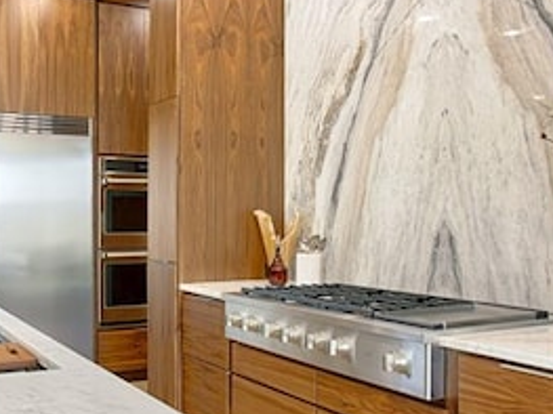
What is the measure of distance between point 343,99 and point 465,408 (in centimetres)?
184

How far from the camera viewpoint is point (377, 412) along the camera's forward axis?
250cm

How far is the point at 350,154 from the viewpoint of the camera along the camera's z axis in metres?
3.58

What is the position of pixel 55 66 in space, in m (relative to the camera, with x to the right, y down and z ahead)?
(-1.53, -0.98, 4.56)

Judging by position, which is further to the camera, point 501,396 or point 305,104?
point 305,104

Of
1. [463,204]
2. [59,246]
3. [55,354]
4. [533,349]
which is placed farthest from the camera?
[59,246]

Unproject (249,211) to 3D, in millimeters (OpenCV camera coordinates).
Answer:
(-170, 24, 3882)

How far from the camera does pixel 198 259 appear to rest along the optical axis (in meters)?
3.70

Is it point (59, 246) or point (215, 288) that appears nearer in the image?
point (215, 288)

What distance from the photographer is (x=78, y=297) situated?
4551mm

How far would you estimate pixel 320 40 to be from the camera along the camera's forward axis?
12.4 ft

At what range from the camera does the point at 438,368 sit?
7.46ft

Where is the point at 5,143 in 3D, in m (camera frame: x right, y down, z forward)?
(-1.80, -0.42, 4.30)

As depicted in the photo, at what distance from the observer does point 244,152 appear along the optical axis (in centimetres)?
388

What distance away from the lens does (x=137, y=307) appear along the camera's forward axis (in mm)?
4815

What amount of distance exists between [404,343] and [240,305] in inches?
38.1

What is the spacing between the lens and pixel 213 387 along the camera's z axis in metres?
3.41

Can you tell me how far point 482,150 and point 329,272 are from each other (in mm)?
1065

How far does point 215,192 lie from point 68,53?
68.1 inches

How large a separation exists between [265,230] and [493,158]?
1.32 m

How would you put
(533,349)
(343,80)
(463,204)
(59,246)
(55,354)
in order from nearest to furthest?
1. (55,354)
2. (533,349)
3. (463,204)
4. (343,80)
5. (59,246)

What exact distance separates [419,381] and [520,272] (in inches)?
28.8

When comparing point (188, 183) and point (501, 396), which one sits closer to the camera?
point (501, 396)
